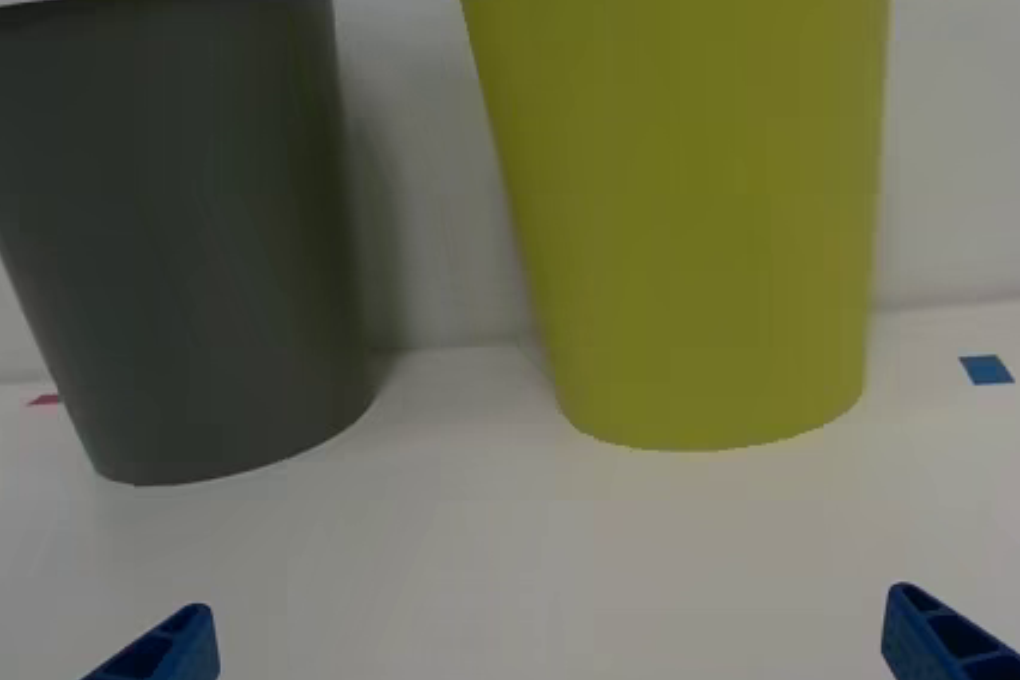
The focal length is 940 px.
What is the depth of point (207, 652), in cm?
14.3
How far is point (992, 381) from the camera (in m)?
0.456
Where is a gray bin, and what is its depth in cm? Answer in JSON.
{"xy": [183, 231], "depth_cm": 42.5}
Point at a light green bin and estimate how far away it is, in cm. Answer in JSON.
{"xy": [688, 183], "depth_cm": 38.0}
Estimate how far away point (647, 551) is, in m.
0.353
